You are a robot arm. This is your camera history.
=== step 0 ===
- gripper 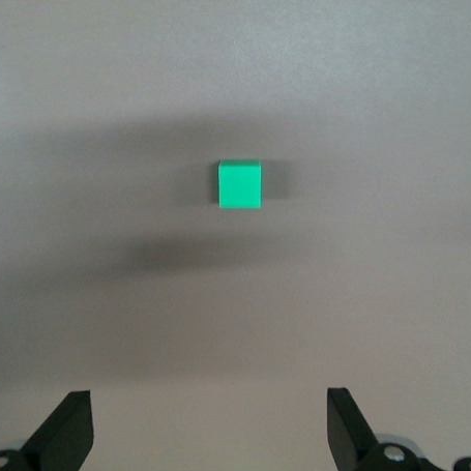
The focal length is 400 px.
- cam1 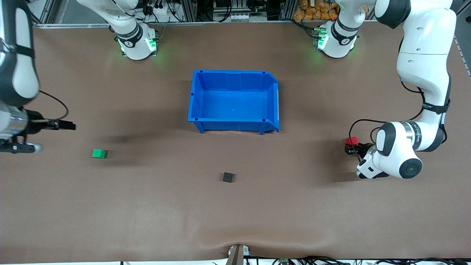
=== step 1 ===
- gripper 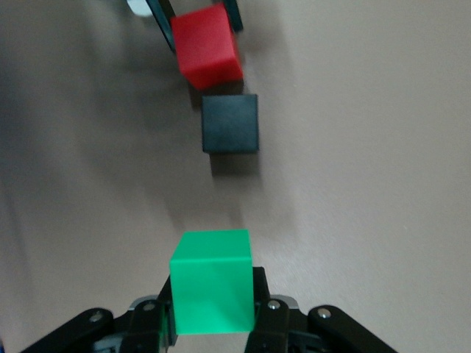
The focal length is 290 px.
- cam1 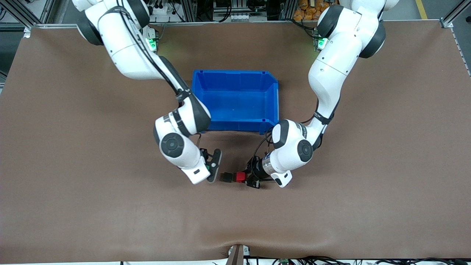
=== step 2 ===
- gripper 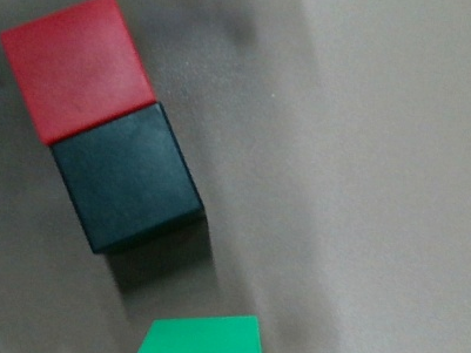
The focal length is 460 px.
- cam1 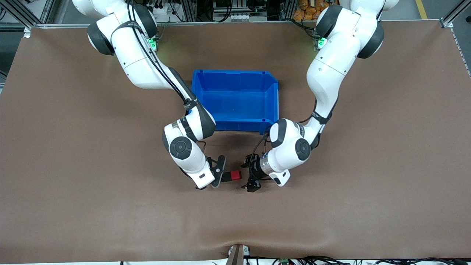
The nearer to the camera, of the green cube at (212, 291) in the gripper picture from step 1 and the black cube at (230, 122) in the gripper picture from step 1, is the green cube.
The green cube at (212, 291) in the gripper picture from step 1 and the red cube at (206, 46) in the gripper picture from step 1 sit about 137 mm from each other.
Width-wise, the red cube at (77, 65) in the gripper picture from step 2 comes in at 32 mm.
